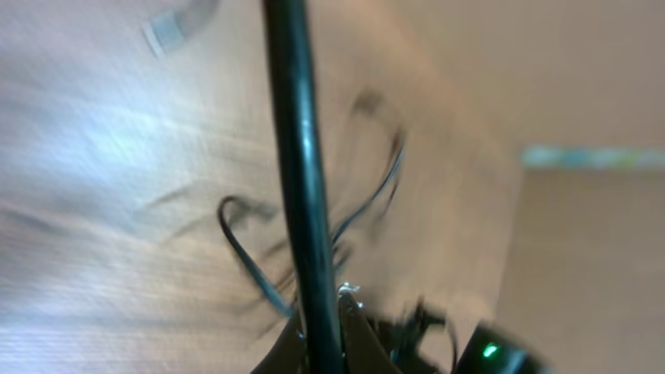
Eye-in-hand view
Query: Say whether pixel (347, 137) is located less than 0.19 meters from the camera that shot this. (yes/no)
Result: No.
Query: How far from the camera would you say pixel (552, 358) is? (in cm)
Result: Approx. 72.7 centimeters.
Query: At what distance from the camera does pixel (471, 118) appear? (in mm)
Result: Approx. 650 millimeters.
